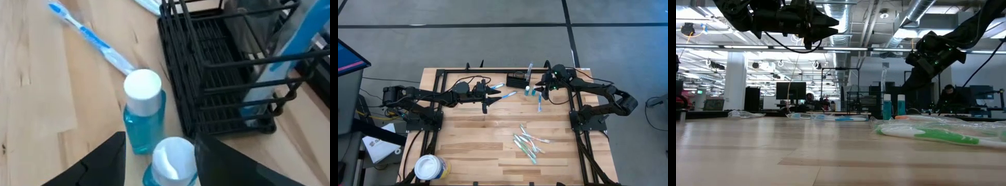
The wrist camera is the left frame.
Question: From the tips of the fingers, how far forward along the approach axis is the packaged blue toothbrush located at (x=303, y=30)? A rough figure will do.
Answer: 3 cm

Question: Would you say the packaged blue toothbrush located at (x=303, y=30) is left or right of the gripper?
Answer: right

